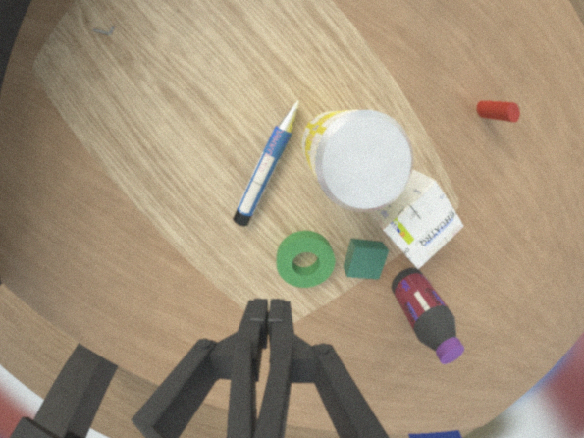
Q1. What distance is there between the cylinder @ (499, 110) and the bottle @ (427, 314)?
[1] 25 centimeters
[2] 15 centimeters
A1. [1] 25 centimeters

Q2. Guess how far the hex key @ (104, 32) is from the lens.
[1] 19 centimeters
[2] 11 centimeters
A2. [1] 19 centimeters

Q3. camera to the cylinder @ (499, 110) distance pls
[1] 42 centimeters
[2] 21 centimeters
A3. [2] 21 centimeters

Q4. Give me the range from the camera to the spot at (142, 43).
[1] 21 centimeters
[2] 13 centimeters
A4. [1] 21 centimeters

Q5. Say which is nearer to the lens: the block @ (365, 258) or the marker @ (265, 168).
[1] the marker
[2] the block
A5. [1] the marker

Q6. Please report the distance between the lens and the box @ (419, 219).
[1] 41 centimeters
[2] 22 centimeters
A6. [2] 22 centimeters

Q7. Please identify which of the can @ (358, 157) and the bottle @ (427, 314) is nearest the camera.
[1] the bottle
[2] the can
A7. [2] the can

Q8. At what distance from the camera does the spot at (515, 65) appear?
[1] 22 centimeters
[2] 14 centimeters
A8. [1] 22 centimeters

